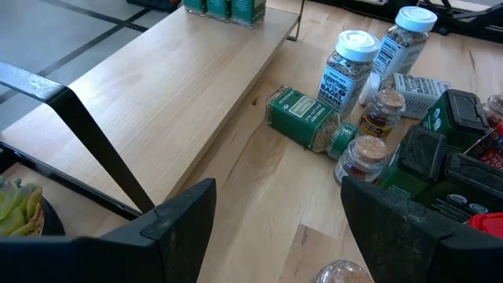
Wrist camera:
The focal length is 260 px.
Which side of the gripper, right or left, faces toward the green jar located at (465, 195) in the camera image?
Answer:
right
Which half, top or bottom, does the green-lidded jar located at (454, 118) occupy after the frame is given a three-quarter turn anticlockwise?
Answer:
bottom
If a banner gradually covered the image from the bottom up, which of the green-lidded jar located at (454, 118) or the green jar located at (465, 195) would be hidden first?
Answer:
the green jar
